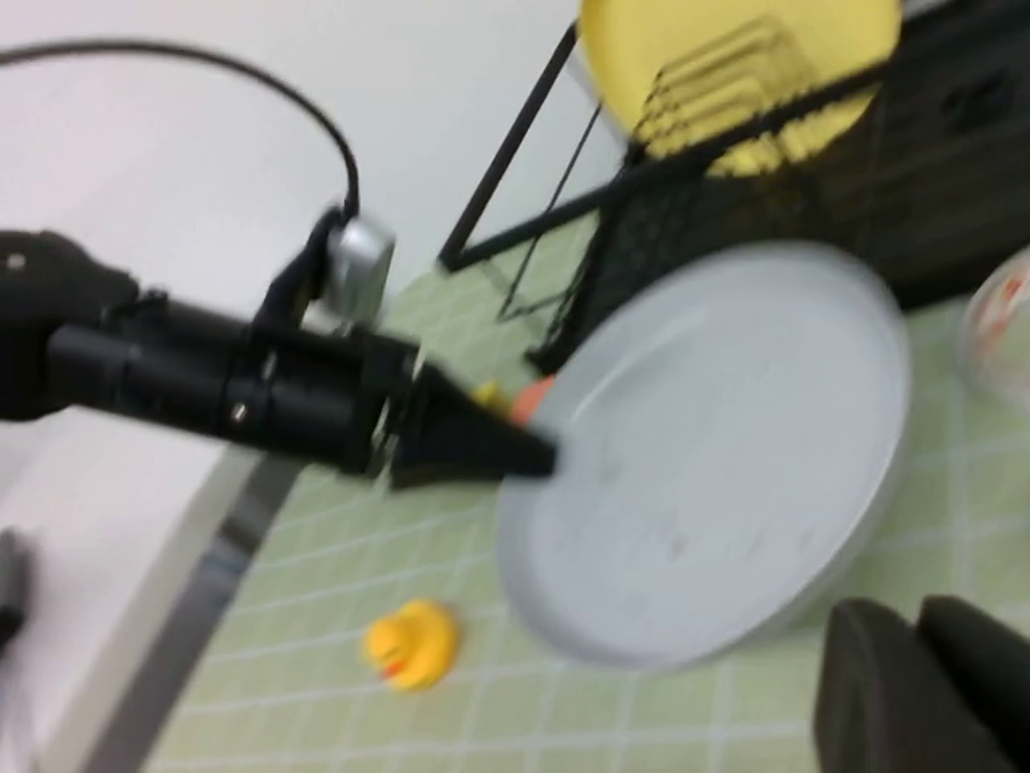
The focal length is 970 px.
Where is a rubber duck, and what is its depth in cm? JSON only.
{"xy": [412, 643], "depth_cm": 52.1}
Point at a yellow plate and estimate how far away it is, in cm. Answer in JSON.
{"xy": [734, 57], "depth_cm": 59.2}
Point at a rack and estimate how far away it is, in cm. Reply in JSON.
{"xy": [921, 189], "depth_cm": 50.6}
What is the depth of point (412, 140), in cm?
89.2
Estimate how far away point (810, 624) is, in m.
0.40
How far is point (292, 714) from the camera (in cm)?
58.7
